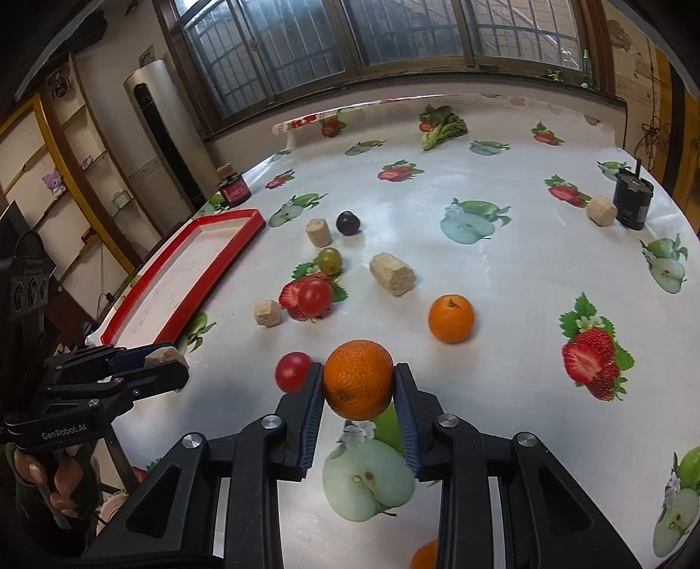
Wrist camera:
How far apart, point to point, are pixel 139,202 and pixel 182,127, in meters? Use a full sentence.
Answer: The estimated distance from pixel 182,127 to pixel 139,202 is 0.662m.
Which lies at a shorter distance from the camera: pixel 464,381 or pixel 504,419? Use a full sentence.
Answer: Of pixel 464,381 and pixel 504,419, the lower depth value goes to pixel 504,419.
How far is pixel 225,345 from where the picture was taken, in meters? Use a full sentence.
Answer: The distance from the camera to pixel 225,345 is 0.249m.
